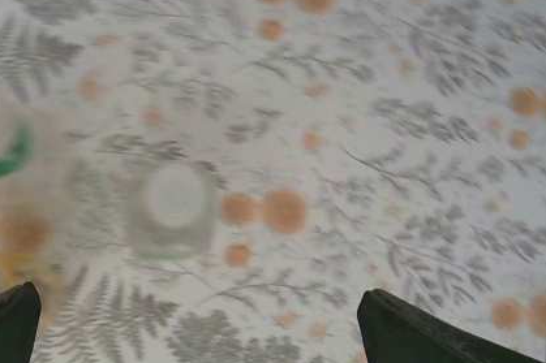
From the hand's current position, the pale round cap at (176, 197) is to the left.
